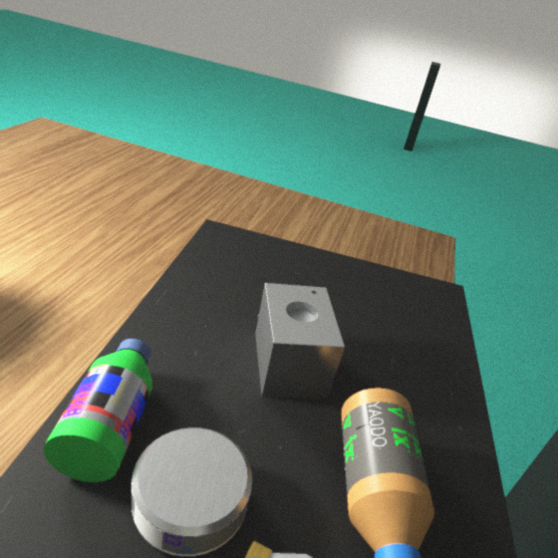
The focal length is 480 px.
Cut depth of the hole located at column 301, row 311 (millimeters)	10
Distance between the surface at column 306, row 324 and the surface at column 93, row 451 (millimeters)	207
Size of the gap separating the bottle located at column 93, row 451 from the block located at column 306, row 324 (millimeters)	101
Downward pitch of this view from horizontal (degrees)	34
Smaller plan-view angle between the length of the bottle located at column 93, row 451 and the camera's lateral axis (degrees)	85
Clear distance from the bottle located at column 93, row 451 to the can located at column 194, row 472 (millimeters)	12
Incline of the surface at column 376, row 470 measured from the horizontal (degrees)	33
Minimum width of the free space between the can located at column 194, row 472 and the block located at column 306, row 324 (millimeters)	79
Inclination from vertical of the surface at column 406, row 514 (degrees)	57
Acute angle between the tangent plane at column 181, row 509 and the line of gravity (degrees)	90
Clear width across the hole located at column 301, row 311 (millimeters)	31
